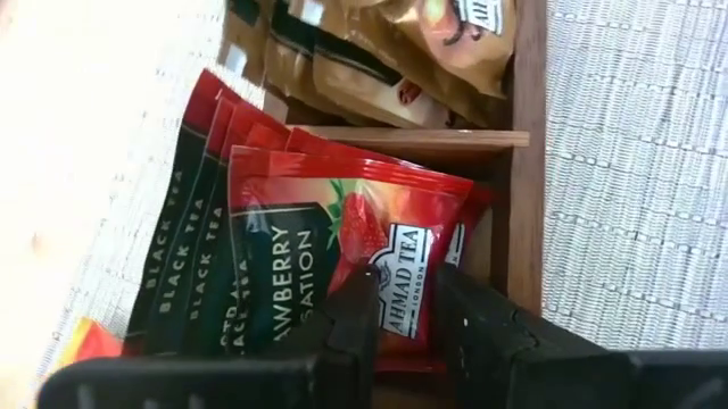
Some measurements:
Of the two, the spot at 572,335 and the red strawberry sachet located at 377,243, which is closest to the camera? spot at 572,335
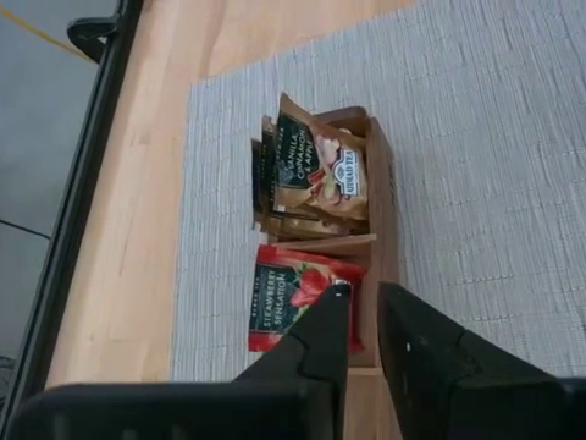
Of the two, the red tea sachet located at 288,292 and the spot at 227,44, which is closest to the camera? red tea sachet located at 288,292
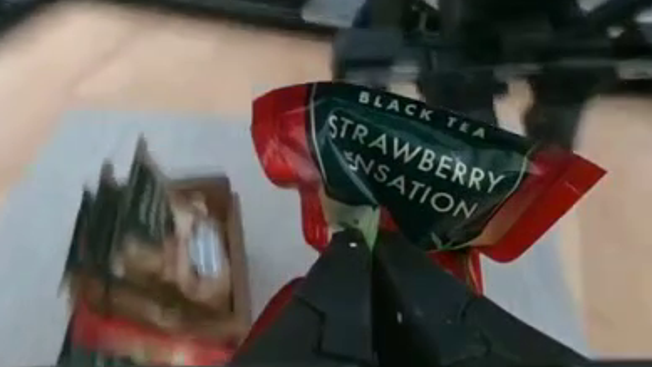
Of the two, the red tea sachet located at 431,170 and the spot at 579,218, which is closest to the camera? red tea sachet located at 431,170
